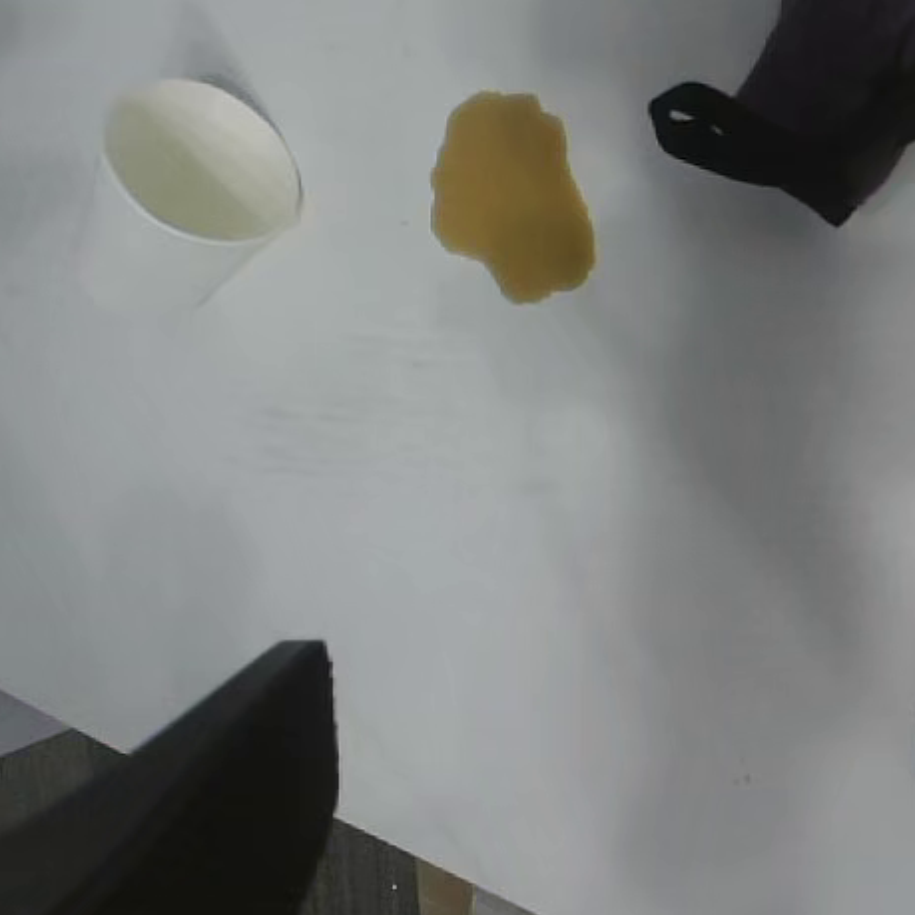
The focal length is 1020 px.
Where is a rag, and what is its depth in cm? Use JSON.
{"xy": [834, 82], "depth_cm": 24.3}
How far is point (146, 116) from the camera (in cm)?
40.9
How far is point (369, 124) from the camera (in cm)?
37.3
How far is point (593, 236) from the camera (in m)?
0.329
